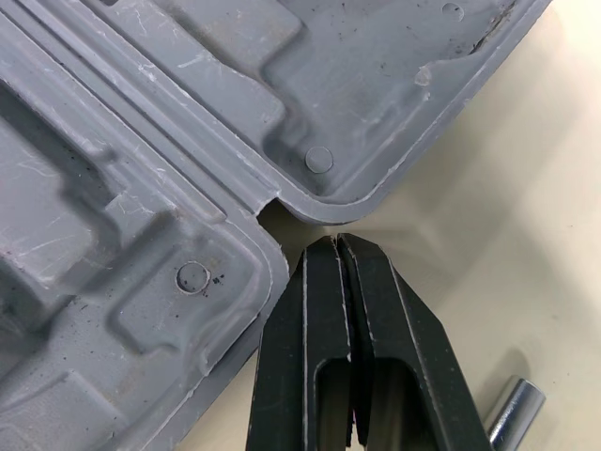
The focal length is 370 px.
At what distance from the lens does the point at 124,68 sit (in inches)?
3.47

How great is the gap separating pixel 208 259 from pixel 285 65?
0.060m

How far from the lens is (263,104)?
0.306 feet

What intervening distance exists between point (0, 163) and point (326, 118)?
0.080 m

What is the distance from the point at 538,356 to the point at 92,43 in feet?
0.471

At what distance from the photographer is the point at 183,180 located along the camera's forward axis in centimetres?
8.6

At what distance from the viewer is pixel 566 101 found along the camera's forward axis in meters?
0.119

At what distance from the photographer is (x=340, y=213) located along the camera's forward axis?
0.086 m

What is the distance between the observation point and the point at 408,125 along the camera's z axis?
0.096 m

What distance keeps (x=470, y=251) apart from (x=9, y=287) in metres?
0.118

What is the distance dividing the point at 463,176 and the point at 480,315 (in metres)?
0.040

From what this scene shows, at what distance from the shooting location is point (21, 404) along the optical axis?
8.2 centimetres

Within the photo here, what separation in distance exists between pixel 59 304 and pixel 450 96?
11.0 centimetres

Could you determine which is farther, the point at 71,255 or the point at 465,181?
the point at 465,181

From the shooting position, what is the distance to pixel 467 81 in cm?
9.4

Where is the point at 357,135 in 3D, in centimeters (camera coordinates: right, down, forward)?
(1.6, -2.6, 10.4)

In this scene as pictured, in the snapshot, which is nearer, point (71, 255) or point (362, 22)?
point (71, 255)

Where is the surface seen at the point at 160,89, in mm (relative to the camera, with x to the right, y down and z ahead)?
(-34, -33, 88)

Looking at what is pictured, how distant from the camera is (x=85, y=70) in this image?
0.088 metres

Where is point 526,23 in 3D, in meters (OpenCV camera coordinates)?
(0.061, -0.056, 0.098)
